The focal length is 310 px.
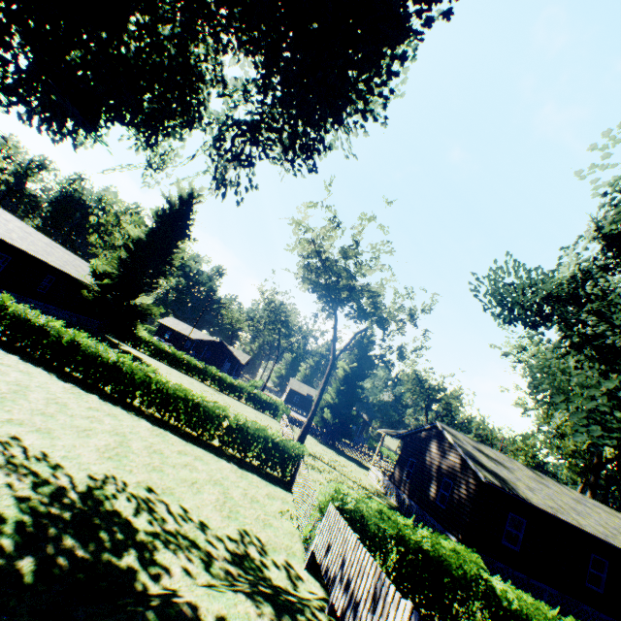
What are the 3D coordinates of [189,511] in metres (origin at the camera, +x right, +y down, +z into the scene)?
(-3.35, 5.58, 8.61)

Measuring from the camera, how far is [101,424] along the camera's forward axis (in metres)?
11.4

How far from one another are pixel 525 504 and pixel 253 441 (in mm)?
15146

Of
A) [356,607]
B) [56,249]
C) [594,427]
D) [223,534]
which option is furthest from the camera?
[56,249]

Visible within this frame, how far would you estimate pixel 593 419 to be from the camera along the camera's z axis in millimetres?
13984

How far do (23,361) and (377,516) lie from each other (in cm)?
1621

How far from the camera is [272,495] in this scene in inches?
508

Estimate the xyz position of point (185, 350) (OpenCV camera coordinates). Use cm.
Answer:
(-2776, 896, 6912)

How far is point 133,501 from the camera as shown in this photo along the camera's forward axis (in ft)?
25.7

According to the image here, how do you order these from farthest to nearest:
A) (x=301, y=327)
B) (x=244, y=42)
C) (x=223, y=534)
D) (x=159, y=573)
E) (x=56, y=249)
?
(x=301, y=327)
(x=56, y=249)
(x=244, y=42)
(x=223, y=534)
(x=159, y=573)

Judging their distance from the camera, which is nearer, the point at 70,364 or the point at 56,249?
the point at 70,364

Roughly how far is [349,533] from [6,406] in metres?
10.5

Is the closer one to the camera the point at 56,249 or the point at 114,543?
the point at 114,543

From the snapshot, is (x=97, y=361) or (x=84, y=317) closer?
(x=97, y=361)

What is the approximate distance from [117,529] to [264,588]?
11.1 feet

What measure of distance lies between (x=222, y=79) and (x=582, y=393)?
2547 centimetres

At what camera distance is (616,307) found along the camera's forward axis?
1227cm

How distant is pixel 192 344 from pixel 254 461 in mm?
58013

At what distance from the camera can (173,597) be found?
207 inches

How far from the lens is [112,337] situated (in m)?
39.4

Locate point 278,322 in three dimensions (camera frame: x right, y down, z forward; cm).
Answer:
(-623, 240, 6134)

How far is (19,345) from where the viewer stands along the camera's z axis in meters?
15.4

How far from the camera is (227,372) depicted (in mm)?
69188
